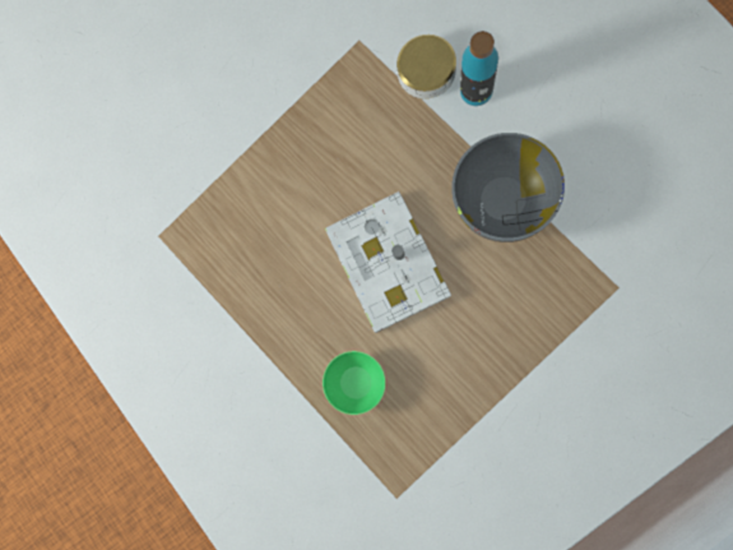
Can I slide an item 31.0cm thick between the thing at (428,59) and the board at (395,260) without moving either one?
No
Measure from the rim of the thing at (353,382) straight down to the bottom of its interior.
2.7cm
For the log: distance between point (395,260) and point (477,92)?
25.7cm
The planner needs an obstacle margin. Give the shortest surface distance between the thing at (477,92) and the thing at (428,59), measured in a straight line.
1.2cm
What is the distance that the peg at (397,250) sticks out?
3.2cm
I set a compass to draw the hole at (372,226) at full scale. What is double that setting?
2.3cm
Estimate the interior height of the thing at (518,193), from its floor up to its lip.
6.5cm
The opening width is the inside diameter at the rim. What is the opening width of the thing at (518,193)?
14.0cm
